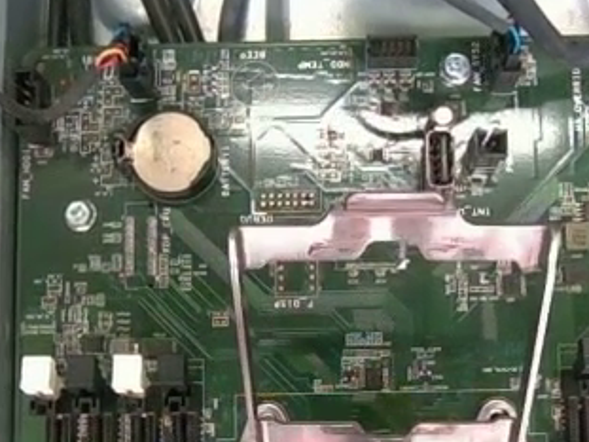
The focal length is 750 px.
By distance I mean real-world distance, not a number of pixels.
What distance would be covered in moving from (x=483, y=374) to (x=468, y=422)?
0.013 meters

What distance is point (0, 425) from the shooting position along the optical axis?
0.179m

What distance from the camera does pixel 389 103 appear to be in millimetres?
193

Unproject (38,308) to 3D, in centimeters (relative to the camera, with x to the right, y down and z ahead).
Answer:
(-6.3, 2.2, 18.9)

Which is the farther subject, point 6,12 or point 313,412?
point 6,12

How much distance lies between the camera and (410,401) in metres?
0.177

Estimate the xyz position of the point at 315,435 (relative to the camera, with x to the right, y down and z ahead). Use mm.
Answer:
(5, 50, 171)

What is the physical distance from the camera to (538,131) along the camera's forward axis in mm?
189

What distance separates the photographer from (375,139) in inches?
7.54

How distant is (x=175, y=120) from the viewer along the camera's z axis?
190 mm

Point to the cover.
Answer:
[389, 228]

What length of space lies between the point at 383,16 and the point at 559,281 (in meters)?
0.087

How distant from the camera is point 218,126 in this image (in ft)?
0.642

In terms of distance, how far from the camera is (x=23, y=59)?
203 mm

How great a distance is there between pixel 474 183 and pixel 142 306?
0.287ft

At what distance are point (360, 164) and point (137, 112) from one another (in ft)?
0.190

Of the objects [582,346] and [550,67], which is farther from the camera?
[550,67]

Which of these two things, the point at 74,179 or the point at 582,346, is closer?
the point at 582,346
